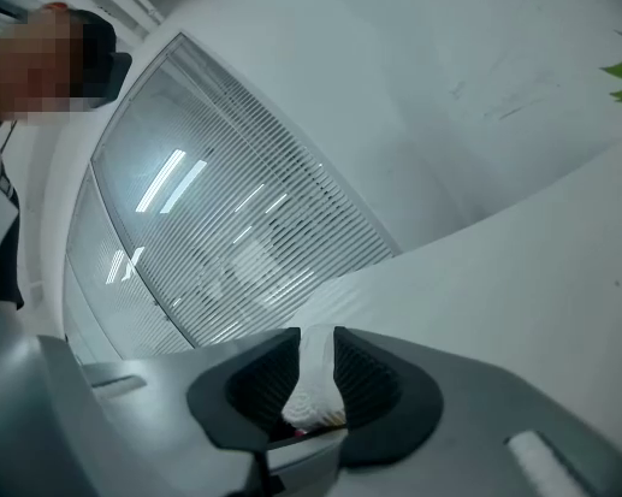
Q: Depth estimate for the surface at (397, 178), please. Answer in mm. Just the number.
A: 597
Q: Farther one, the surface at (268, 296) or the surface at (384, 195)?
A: surface at (268, 296)
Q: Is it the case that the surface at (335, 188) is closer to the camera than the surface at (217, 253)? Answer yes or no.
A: Yes.
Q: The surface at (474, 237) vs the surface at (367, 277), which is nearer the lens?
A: surface at (474, 237)
